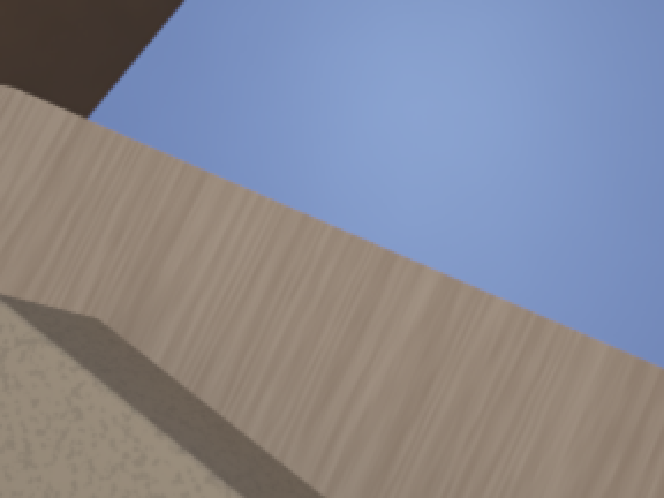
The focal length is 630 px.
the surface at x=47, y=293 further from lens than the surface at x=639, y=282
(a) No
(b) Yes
b

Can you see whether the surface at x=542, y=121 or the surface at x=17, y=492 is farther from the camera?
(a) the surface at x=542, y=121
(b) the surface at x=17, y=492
a

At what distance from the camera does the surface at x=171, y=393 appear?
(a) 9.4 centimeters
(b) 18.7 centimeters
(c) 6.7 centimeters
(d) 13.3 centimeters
b

